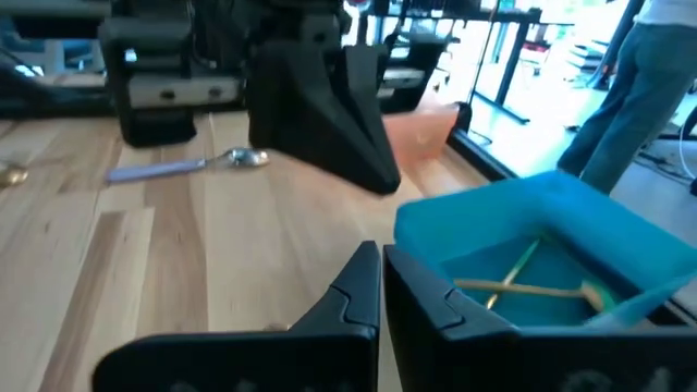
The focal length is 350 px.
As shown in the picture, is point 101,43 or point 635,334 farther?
point 101,43

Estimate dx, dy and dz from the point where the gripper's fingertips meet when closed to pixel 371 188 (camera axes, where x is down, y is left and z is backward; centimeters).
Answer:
(-2.2, 0.3, -4.6)

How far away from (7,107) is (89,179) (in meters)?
0.198

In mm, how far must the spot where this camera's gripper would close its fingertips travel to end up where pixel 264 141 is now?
108

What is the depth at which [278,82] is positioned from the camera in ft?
0.541

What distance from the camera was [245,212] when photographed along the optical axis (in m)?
0.335

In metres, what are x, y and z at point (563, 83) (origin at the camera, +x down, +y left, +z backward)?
(-1.212, -2.227, -3.748)

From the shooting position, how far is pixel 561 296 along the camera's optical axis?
282mm

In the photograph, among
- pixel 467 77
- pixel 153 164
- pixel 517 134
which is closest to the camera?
pixel 153 164

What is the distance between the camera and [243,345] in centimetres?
3.4

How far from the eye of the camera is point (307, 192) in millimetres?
371

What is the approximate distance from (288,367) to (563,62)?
4876 millimetres

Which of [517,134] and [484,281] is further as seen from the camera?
[517,134]

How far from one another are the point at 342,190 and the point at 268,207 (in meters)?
0.082

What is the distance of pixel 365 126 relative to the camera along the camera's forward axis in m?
0.161

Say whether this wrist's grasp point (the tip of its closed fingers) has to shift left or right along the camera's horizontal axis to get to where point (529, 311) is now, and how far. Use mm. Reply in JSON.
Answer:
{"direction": "right", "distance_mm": 124}

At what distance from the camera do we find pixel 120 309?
0.239m

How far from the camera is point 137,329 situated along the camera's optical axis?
22.8 cm

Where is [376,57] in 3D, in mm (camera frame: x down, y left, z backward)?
(-75, -11, -189)

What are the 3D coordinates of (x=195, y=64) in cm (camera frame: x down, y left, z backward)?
(-6.3, 7.6, -16.8)

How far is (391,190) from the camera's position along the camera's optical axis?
15.3cm

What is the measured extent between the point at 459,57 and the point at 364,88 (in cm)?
364.2

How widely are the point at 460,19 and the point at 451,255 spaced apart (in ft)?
7.253

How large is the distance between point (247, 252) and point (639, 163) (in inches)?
119.92

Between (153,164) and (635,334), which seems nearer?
(635,334)

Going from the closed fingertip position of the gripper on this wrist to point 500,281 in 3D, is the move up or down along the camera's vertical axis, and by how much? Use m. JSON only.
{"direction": "down", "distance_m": 0.052}

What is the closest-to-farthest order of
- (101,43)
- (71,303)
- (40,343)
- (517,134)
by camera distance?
1. (101,43)
2. (40,343)
3. (71,303)
4. (517,134)
